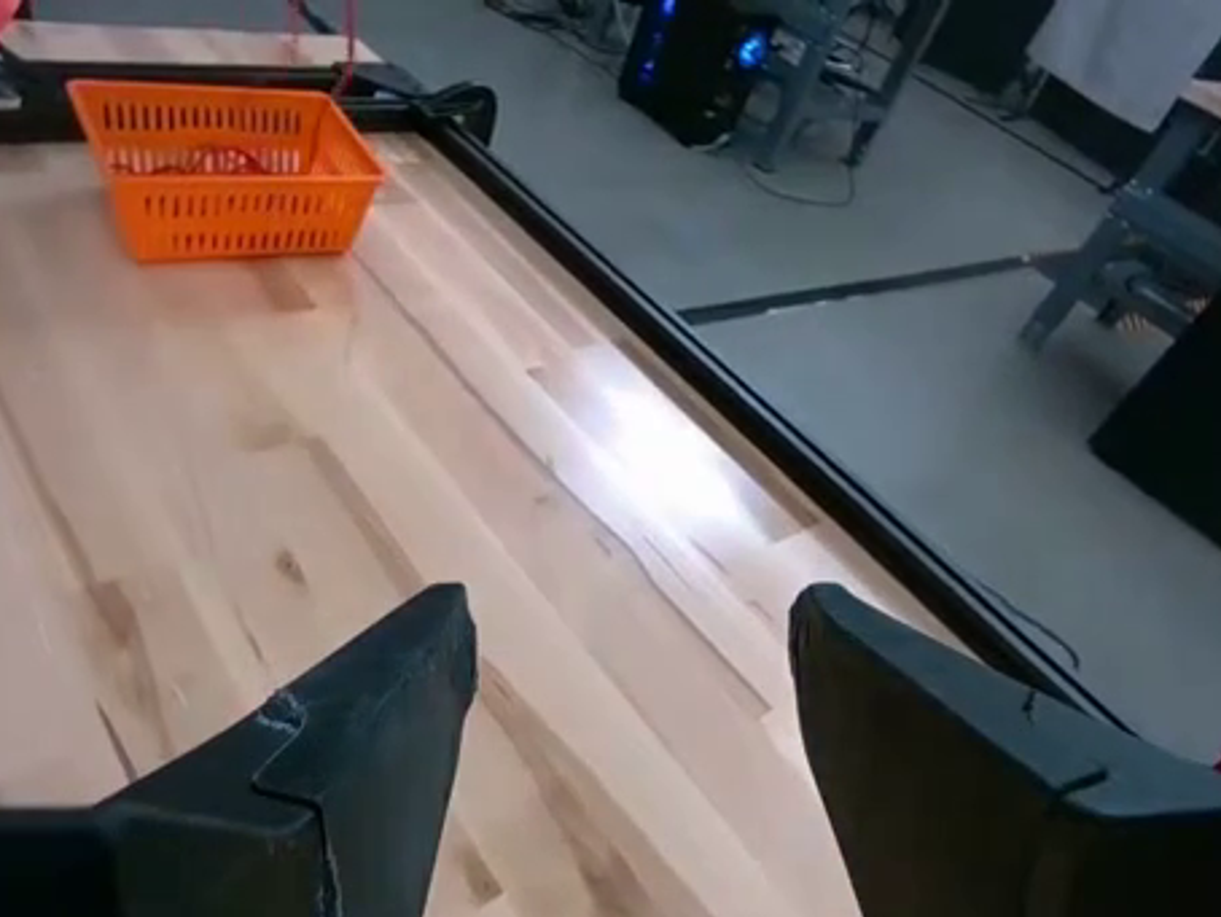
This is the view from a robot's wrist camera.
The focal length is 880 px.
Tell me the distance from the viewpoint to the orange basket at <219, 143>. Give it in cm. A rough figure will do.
55 centimetres
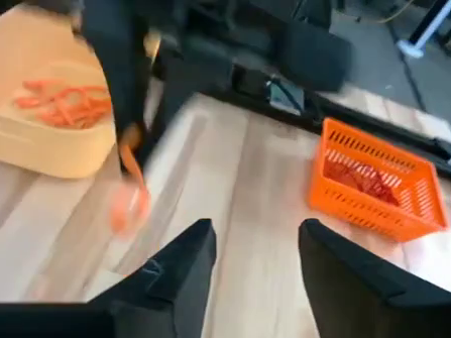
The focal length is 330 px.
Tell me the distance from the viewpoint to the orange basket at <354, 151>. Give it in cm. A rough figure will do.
43 centimetres
